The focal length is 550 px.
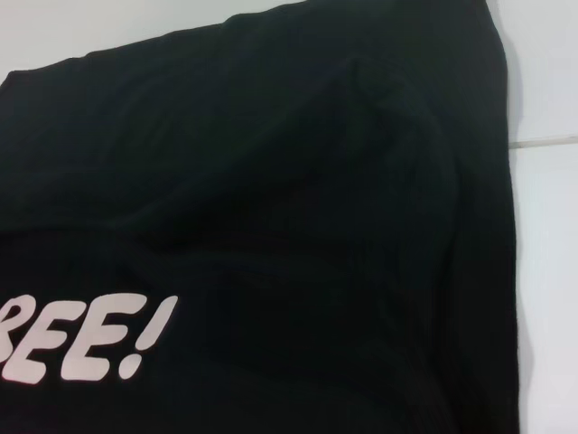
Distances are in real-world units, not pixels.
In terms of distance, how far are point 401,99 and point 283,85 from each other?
0.347 feet

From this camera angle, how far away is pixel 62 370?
0.306m

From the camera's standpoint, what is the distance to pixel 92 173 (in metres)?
0.432

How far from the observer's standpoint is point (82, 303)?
1.108ft

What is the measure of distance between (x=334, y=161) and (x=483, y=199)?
9.7 cm

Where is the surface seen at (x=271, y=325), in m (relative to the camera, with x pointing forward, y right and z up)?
(0.281, -0.012, -0.054)

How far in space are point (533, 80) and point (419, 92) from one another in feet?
0.225

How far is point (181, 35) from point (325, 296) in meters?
0.377

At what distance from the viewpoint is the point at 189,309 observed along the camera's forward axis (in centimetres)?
30.4

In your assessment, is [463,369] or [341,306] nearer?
[463,369]

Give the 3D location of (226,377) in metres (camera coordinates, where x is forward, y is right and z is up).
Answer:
(0.267, -0.033, -0.077)

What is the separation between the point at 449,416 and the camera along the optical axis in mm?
222

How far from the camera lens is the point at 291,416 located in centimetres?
24.3

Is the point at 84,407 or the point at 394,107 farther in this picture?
the point at 394,107

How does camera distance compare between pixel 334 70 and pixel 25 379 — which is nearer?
pixel 25 379

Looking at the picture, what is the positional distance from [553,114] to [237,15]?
0.337m

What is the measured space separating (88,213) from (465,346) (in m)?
0.274

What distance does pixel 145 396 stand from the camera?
276 mm

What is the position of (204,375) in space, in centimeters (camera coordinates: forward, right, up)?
(27.2, -4.4, -7.8)

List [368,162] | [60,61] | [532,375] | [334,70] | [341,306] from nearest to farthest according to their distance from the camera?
1. [532,375]
2. [341,306]
3. [368,162]
4. [334,70]
5. [60,61]

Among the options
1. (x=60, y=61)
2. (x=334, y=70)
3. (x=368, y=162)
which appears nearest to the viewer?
(x=368, y=162)

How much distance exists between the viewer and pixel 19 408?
0.977 feet

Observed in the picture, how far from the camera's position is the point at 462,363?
23.6cm
